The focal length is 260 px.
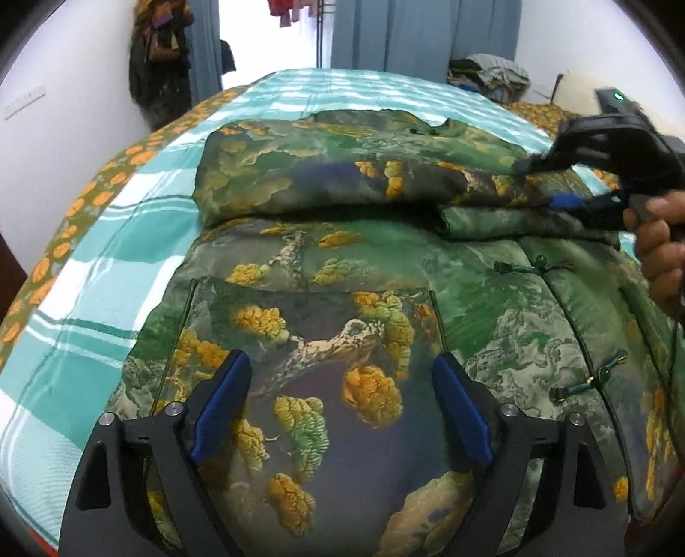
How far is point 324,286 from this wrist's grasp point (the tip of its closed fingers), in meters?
0.035

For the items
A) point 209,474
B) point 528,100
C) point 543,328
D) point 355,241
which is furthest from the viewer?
point 528,100

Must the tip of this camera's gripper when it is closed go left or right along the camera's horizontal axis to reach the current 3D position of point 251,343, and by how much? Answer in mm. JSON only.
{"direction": "left", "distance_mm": 40}

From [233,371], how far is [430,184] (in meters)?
0.167

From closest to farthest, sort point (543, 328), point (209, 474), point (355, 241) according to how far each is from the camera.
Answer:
point (209, 474), point (543, 328), point (355, 241)

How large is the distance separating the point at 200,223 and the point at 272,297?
0.375ft

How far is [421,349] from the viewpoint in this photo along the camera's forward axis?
112mm

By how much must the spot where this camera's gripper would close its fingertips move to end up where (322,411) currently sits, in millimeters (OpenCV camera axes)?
(-7, 15, -36)

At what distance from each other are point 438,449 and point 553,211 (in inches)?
9.08

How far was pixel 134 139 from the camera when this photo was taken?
1.489m

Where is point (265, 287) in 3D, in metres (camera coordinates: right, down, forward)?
(-0.039, 0.002, 0.134)

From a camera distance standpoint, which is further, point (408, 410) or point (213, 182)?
point (213, 182)

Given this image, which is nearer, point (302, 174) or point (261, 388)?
point (261, 388)

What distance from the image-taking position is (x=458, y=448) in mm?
81

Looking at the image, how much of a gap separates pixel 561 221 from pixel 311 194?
8.97 inches

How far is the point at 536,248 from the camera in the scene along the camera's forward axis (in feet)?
0.531

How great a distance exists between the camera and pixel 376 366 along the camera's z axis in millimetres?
108

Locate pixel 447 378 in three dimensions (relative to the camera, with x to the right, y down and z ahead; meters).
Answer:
(0.041, 0.036, 0.091)

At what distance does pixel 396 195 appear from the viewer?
0.576 ft

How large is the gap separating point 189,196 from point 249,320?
18.8 centimetres

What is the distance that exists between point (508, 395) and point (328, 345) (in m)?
0.083

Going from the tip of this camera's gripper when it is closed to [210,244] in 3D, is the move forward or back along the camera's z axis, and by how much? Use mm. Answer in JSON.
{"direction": "forward", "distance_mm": 25}

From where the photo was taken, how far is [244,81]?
2.391 m

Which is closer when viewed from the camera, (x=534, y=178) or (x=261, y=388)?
(x=261, y=388)

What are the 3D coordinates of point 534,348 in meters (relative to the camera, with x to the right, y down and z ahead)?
(0.095, 0.032, 0.102)

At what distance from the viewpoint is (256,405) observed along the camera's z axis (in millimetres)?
95

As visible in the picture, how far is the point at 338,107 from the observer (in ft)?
1.593
